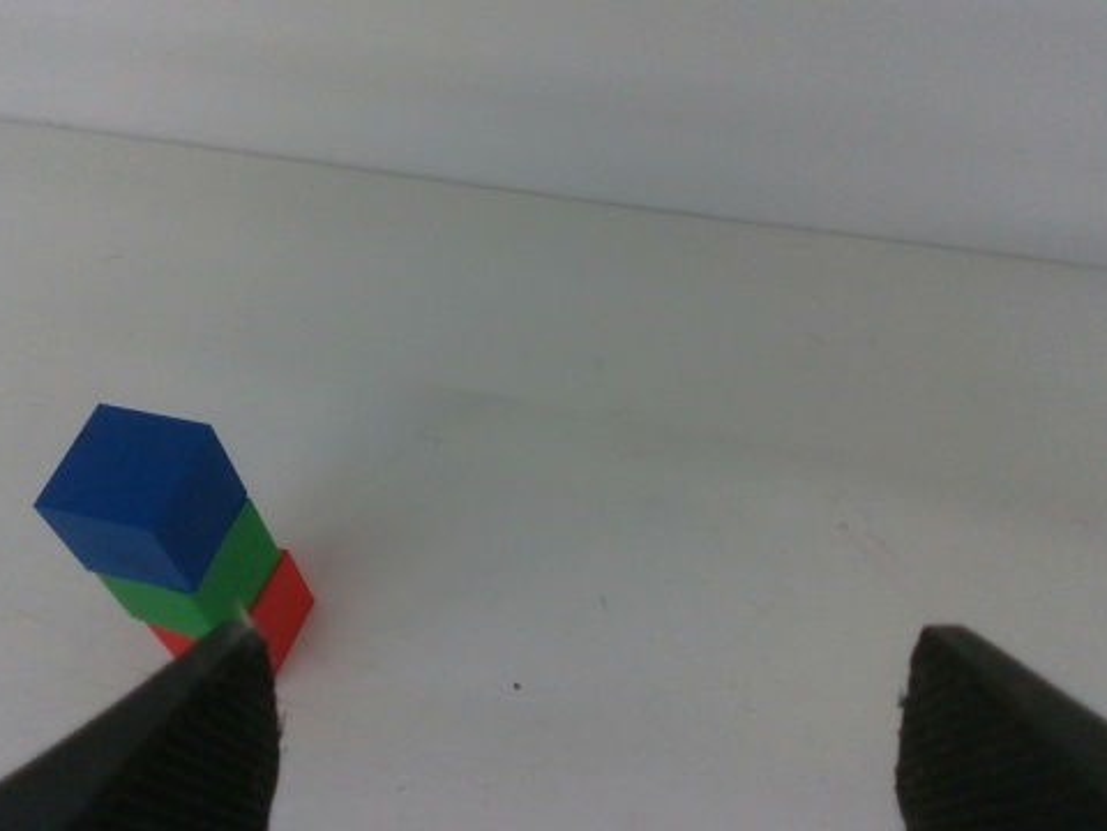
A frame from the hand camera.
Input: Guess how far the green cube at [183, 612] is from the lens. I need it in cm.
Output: The green cube at [183, 612] sits about 44 centimeters away.
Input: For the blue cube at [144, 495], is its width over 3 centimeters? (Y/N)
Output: Y.
